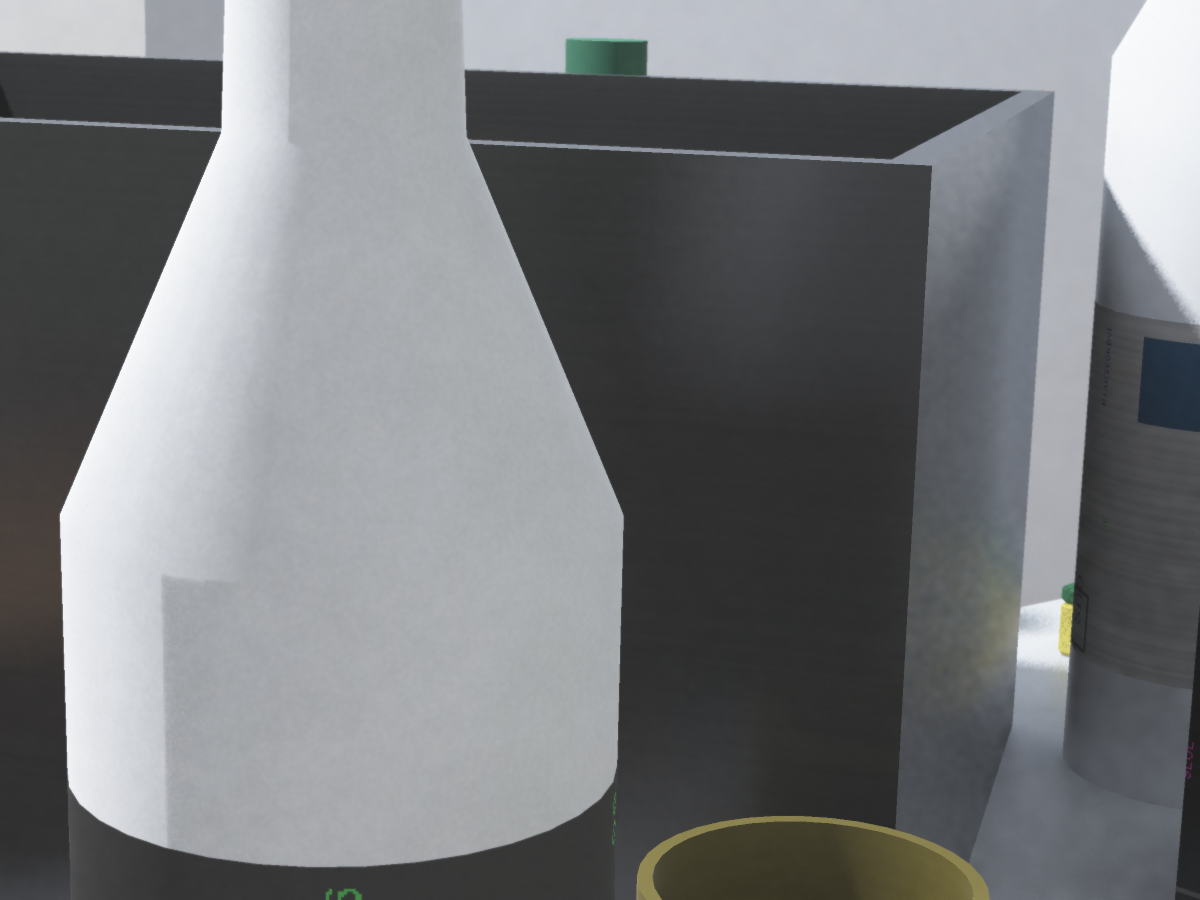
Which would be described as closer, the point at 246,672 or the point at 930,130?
the point at 246,672

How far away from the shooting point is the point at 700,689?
0.49 meters

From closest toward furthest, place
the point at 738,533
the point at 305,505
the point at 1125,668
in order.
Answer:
the point at 305,505 → the point at 738,533 → the point at 1125,668

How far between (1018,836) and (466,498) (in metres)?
0.45

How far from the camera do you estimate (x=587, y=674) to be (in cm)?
29.0

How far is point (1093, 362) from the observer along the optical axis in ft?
2.35

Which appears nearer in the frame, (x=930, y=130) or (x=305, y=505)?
(x=305, y=505)

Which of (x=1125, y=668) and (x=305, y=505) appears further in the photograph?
(x=1125, y=668)

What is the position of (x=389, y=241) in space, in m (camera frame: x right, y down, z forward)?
(-0.026, -0.026, 0.276)

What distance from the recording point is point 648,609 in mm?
487

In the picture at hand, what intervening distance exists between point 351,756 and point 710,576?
8.55 inches

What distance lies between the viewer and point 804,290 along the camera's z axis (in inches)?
18.23

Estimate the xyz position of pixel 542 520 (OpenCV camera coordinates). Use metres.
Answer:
(-0.007, 0.009, 0.280)

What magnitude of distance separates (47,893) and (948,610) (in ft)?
0.76

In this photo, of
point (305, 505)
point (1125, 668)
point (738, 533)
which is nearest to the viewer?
point (305, 505)

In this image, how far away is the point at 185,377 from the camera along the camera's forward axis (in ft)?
0.91

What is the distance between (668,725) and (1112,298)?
0.905ft

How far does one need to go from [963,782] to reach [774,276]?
0.705 feet

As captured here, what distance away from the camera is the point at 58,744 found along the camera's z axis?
0.54m

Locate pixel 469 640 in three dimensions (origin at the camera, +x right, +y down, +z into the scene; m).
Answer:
(-0.016, 0.023, 0.273)

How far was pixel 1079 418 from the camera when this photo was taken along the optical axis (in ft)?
10.71

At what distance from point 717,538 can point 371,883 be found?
214 mm

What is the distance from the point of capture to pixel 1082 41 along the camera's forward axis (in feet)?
10.32
